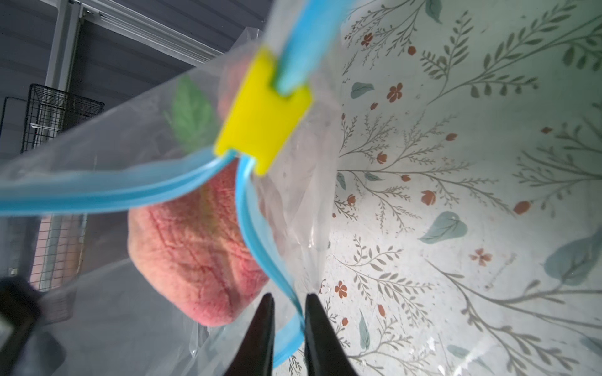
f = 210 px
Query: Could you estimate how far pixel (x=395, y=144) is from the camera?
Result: approx. 20.1 centimetres
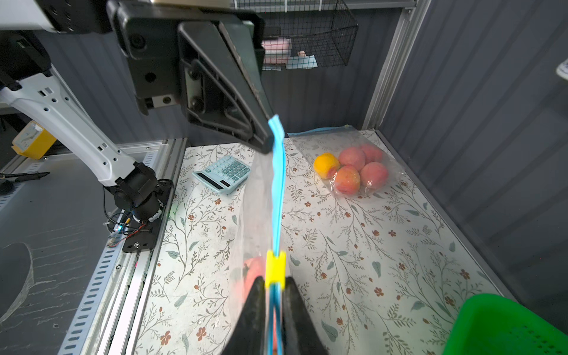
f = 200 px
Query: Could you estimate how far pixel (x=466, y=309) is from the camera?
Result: approx. 29.8 centimetres
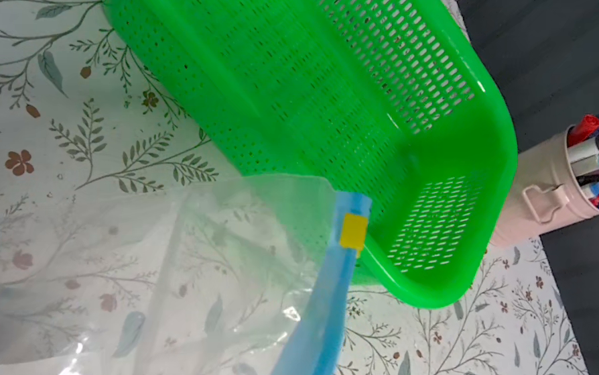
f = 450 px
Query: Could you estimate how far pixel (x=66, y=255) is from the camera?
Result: approx. 27.6 centimetres
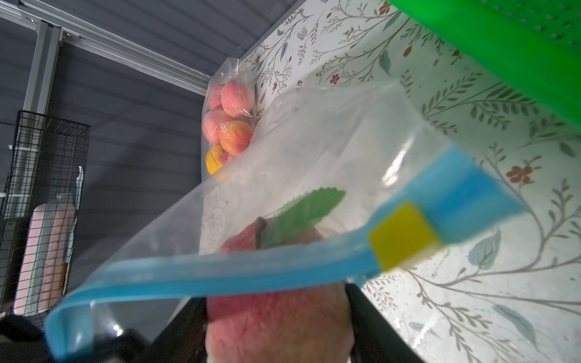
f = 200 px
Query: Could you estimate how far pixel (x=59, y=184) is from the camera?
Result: approx. 45.6 centimetres
